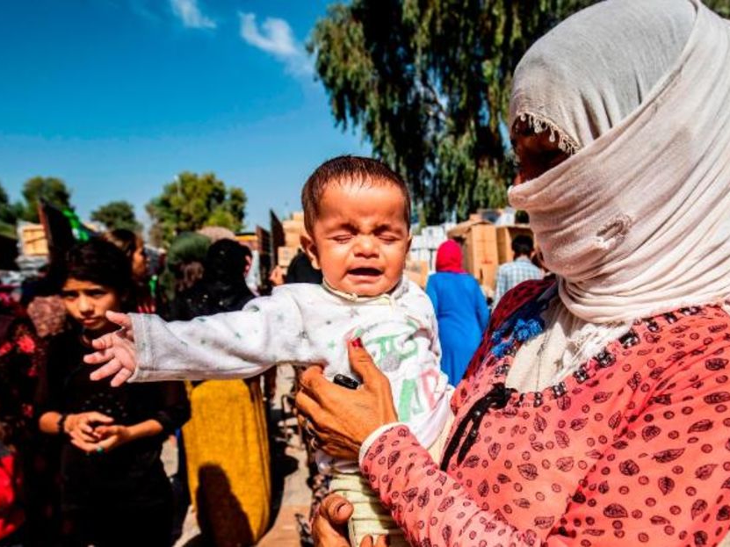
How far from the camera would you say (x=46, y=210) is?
4.58 metres

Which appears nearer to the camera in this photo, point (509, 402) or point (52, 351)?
point (509, 402)

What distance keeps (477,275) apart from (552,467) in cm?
920

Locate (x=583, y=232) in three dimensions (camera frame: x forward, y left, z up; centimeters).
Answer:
(105, -46, 9)

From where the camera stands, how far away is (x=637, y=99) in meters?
1.00

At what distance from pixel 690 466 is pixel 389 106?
51.7ft

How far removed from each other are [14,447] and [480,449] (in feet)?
7.97

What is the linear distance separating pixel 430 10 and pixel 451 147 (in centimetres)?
387

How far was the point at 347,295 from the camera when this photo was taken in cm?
145

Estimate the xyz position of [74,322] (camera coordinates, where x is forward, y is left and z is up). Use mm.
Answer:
(2682, 1575, -267)

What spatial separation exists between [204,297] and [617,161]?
3.08 metres

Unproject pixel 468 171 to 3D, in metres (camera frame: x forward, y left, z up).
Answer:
(15.04, -3.09, 3.05)

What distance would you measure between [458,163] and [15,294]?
1163 cm

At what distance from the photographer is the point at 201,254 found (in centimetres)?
445

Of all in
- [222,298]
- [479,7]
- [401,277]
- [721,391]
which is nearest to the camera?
[721,391]

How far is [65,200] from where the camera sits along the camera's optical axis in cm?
6165

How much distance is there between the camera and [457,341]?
472 centimetres

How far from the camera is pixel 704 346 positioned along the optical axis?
89 centimetres

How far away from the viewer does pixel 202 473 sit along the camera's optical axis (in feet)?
11.7

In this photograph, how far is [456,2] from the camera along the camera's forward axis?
556 inches

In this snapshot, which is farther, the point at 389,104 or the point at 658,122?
the point at 389,104

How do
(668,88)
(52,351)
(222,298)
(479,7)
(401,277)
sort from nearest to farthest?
1. (668,88)
2. (401,277)
3. (52,351)
4. (222,298)
5. (479,7)

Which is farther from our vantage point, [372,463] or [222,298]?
[222,298]
